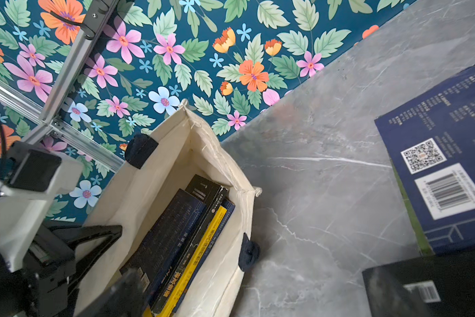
After rotating the image 360 degrees, is the black book at pixel [163, 243] on the right or left of the blue book at pixel [474, 138]?
a. left
b. right
a.
If this photo were mirrored by mistake, on which side of the blue book at pixel [474, 138] would the black book at pixel [163, 243] appear, right or left?
a. left
b. right
b.
Dragging both straight at the camera, does the dark book at pixel [203, 189] reach it after the blue book at pixel [474, 138]?
a. no
b. yes
b.
In a depth map coloured red for near and blue for far, would the dark book at pixel [203, 189] be redder than the blue book at pixel [474, 138]?
a. no
b. yes
a.
If detections are sorted by top-left-origin y in ascending order, which comes first, the dark book at pixel [203, 189] or the black book at pixel [163, 243]?
a. the black book
b. the dark book
b.
